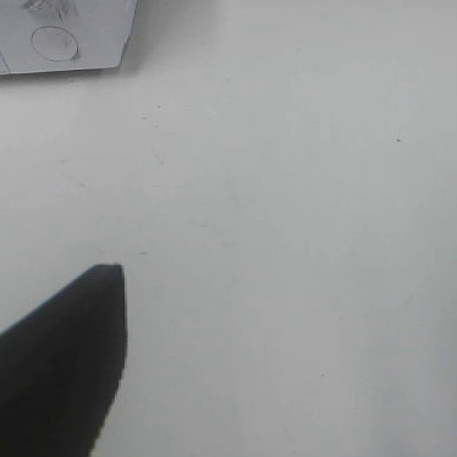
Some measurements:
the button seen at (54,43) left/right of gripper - left
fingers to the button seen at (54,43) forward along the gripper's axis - 0.399 m
